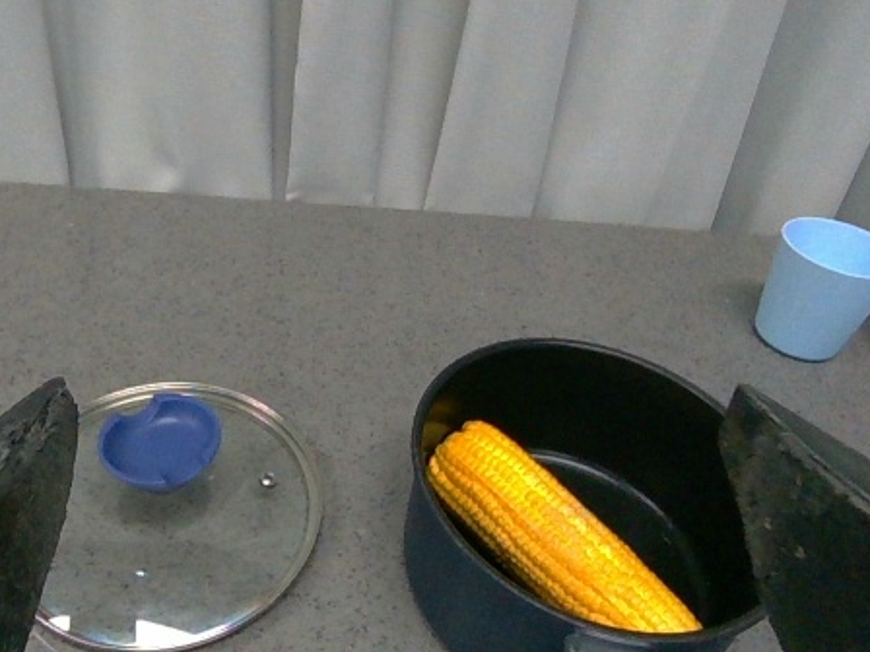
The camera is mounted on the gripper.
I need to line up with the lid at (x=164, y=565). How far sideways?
Left: 89 mm

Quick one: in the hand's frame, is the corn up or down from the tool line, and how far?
Down: 215 mm

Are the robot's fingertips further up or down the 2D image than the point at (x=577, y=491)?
Up

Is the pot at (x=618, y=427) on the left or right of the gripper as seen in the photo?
Right

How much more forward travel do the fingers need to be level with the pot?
~246 mm

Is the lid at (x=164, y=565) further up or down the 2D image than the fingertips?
Down

